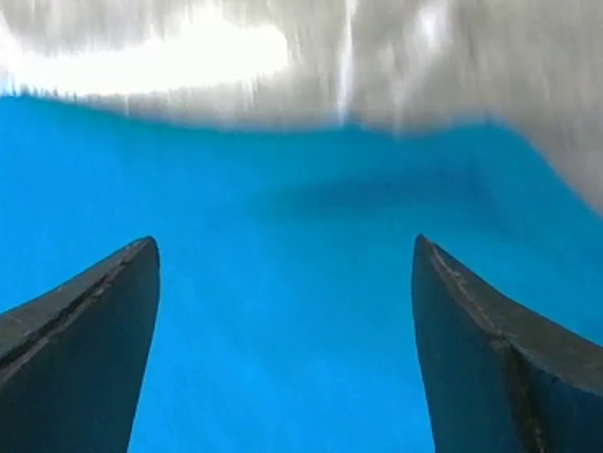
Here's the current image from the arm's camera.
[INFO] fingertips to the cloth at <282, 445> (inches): 5.2
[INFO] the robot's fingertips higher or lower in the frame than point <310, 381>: higher
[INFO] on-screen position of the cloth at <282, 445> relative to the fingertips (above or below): below
